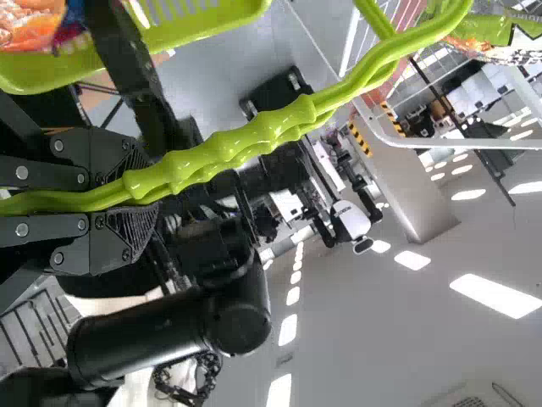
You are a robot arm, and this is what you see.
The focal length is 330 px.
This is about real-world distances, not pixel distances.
### Pixel (119, 327) to pixel (131, 334), how far?
Approx. 1.6 centimeters.

### Pixel (179, 159) to the handles at (279, 121), how far?
Approx. 5.1 centimeters.

### Pixel (46, 146) to pixel (43, 145), how far?
Approx. 0.1 centimeters.

### Pixel (199, 314) to pixel (87, 336), how far?
Approx. 12.4 centimeters.

### Depth reading at the handles at (279, 121)?
Approx. 16.0 centimeters.

### From the camera, how far is pixel (199, 314)?
Approx. 36.4 centimeters.

### Estimate how far from the lens pixel (87, 336) is.
Approx. 35.9 centimeters.

